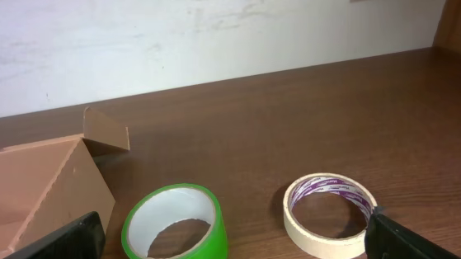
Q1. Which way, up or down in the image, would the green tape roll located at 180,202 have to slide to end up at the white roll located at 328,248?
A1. Down

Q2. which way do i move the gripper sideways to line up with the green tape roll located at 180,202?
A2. Left

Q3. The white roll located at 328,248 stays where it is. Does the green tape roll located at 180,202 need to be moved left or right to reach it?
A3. Right

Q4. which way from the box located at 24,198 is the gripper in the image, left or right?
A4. Right

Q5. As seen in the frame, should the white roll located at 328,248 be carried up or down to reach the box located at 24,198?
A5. Up

